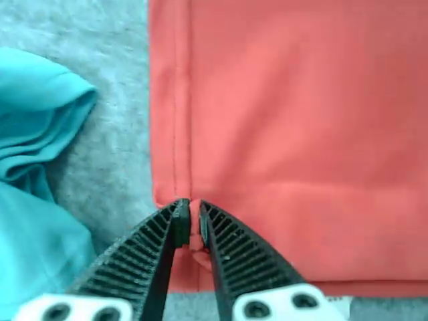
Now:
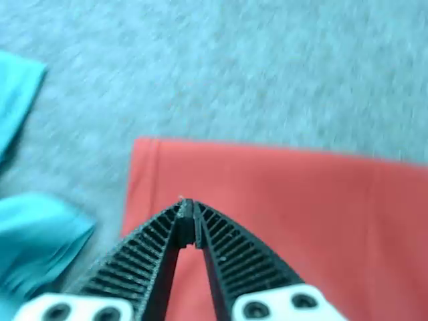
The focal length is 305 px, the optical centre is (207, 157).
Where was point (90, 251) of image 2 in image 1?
[96, 126]
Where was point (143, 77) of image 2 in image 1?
out of view
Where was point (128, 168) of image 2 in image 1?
[140, 8]
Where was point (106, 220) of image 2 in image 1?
[115, 83]
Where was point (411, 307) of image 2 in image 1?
out of view
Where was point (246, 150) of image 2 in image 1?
out of view
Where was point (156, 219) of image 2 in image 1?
on the gripper
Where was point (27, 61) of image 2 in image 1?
out of view
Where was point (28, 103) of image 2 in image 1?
out of view
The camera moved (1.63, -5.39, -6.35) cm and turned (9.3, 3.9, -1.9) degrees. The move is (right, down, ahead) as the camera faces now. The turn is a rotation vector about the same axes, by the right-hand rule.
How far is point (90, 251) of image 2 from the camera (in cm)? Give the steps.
Same point in image 1: (96, 126)
Lens distortion: small
Without the rotation = (96, 126) rotated by (-9.3, -3.9, 1.9) degrees = (73, 171)
Disparity in y = 171 − 251 = -80 px
Pixels from centre = 171 − 157 = 14 px
Depth = (focal length × move down − pixels from centre × move ahead) / disparity = (305 × (-5.39) − 14 × (-6.35)) / (-80) = (-1643.95 − (-88.9)) / (-80) = -1555.05 / (-80) = 19.4 cm
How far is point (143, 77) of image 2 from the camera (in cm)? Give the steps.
Same point in image 1: out of view, so can't triangulate
Estimated depth ≈ 22.8 cm
